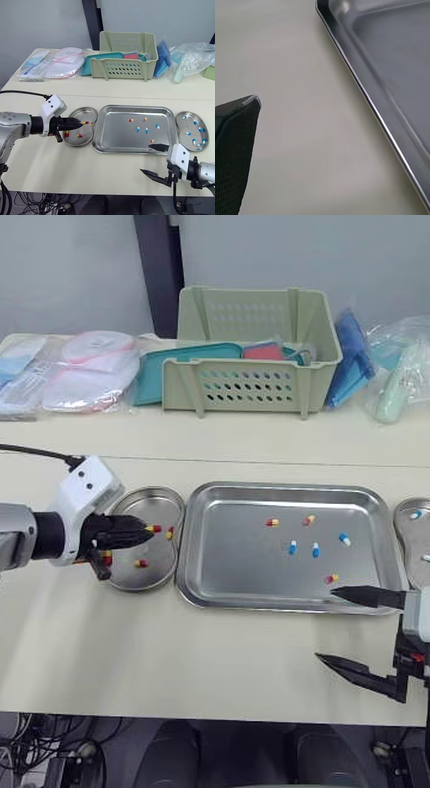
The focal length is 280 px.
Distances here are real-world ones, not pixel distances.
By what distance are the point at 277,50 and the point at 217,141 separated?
0.179 metres

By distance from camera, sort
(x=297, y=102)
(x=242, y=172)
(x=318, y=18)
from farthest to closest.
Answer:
1. (x=318, y=18)
2. (x=297, y=102)
3. (x=242, y=172)

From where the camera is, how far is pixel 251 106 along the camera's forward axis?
9.1 cm

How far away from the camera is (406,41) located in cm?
23.7

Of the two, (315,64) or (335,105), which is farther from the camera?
(315,64)

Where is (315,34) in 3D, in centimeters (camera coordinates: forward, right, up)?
(25.1, -0.7, 6.6)

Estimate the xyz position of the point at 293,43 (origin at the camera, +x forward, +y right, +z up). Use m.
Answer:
(0.243, -0.025, 0.056)

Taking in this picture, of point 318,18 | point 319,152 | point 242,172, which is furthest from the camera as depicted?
point 318,18

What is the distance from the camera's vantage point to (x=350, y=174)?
16.4cm

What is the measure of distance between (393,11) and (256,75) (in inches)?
5.70

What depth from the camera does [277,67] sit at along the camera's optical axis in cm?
22.3

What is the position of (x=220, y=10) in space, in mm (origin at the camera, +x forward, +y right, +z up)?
(282, -104, 99)

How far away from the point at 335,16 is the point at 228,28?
0.107 m

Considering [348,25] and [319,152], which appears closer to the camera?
[319,152]

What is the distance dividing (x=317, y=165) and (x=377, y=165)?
3.5cm

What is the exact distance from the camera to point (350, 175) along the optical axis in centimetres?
16.4

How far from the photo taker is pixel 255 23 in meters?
0.265

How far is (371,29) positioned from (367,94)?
0.097 m

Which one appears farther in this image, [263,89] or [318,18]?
[318,18]

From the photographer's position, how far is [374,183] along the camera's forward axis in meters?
0.160

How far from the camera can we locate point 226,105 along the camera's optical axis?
0.086m

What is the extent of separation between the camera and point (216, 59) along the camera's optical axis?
23.3 cm

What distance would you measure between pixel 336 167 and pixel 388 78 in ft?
0.257
